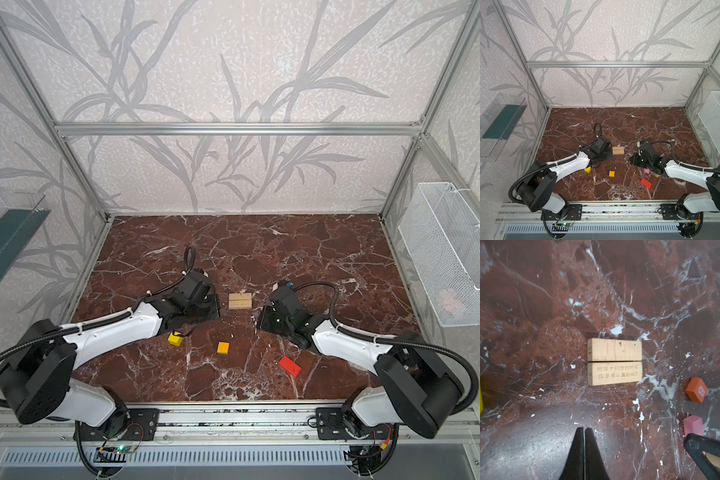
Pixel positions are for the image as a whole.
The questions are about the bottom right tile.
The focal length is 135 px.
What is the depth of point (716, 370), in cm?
28.5
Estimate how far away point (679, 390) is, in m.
0.23
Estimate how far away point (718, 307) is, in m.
0.29
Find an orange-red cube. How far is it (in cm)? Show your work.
Position in the image: (696, 390)
Opposite edges: (687, 385), (706, 394)
Size in the image = √((706 − 687)² + (394 − 385)²) = 21 px
Real size ≈ 3.6 cm
Distance from the camera = focal length × real size / size in the image = 135 × 3.6 / 21 = 23.1 cm
